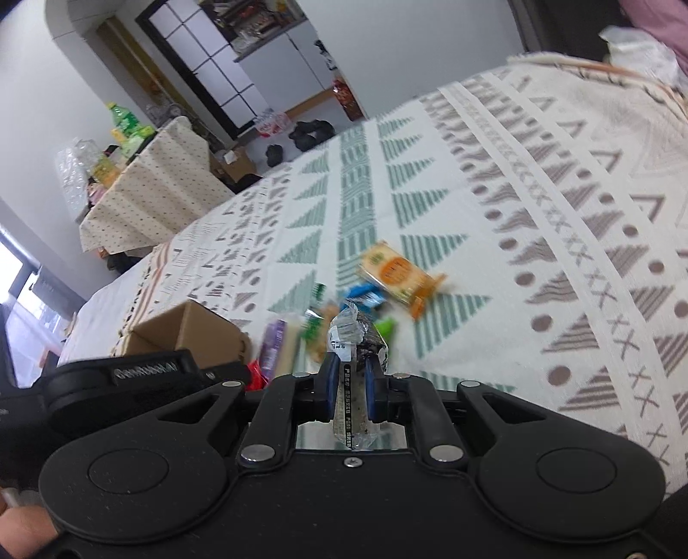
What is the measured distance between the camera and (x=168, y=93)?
2.478m

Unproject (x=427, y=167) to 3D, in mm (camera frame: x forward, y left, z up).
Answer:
(409, -102, 157)

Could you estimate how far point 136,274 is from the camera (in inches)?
32.19

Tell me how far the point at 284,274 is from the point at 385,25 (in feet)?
4.475

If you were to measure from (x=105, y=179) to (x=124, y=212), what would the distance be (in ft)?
0.461

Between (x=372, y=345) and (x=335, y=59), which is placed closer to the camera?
(x=372, y=345)

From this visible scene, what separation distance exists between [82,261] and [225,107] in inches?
90.61

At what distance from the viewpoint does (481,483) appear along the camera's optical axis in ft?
0.150

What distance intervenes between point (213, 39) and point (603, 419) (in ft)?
11.597

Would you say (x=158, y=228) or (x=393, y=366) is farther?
(x=158, y=228)

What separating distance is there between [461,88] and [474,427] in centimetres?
60.9

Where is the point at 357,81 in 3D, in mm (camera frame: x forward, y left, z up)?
(1352, -26, 989)

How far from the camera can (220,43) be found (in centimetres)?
226.0

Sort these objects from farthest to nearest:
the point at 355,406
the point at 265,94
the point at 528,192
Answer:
the point at 265,94, the point at 528,192, the point at 355,406

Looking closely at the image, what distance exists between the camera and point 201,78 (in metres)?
2.522

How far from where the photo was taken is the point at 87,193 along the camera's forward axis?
1.281m

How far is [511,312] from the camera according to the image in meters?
0.235

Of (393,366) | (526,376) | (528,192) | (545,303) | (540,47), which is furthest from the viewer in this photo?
(540,47)

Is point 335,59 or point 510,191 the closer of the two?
point 510,191

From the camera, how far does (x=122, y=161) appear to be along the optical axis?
81.2 cm

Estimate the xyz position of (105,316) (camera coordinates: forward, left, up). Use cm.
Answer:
(79.2, 78.3, -10.8)

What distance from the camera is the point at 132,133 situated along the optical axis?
0.848m

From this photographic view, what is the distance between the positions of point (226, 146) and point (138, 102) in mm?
1136
